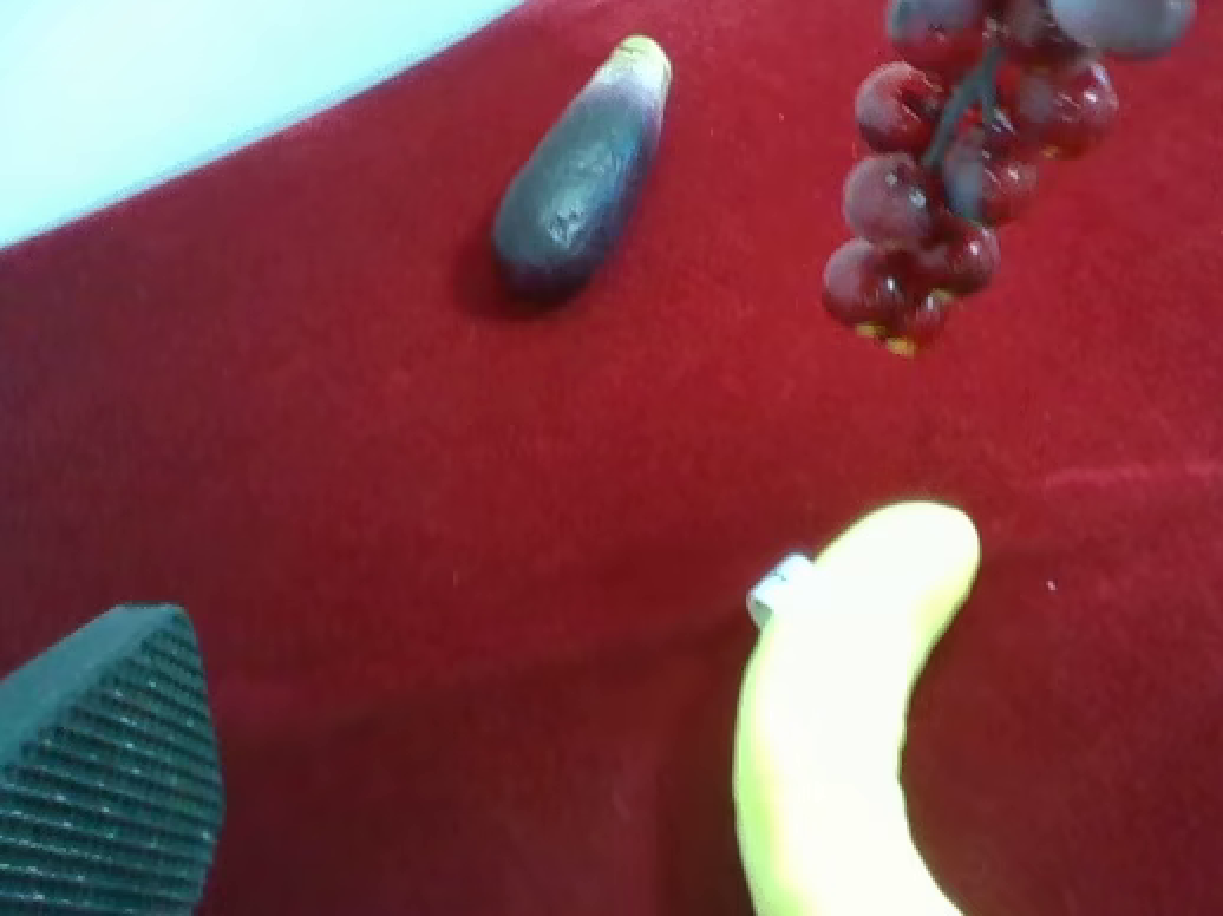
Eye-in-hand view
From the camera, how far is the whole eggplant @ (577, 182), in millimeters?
Close to 530 mm.

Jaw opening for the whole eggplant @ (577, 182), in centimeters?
I'd put it at 4.1 cm.

